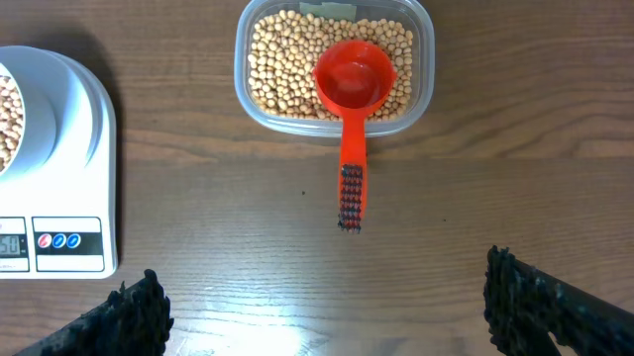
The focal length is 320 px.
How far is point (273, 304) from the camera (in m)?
0.325
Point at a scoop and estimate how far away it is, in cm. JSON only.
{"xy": [355, 74], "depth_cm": 27.2}
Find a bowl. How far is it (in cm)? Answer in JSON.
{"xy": [34, 148], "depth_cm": 26.0}
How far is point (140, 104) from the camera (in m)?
0.329
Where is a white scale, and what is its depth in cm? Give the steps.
Location: (57, 242)
Opposite edges: (58, 54), (58, 278)
Span in the image = 278 - 54 = 224 px
Actual span ~ 21.4 cm
Distance = focal length * actual span / span in the image = 320 * 21.4 / 224 = 30.6 cm
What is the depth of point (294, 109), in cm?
26.9
